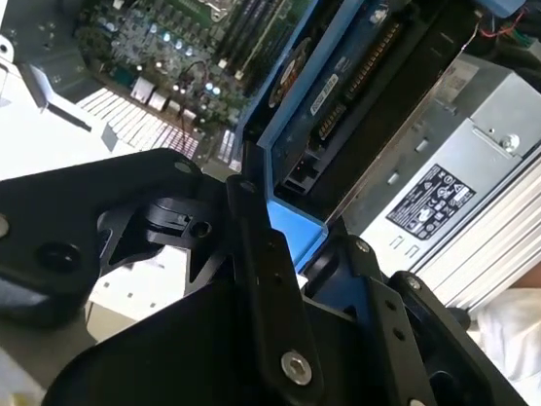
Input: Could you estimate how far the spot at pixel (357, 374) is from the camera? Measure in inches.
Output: About 3.1 in.
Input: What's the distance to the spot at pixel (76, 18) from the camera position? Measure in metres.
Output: About 0.386 m.
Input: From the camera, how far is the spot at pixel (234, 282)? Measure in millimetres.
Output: About 87 mm.
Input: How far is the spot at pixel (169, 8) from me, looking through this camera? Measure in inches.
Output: About 15.1 in.
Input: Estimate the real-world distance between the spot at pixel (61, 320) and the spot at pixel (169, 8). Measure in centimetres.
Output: About 39.0 cm.
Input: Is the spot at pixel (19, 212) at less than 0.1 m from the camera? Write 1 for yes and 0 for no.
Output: 1
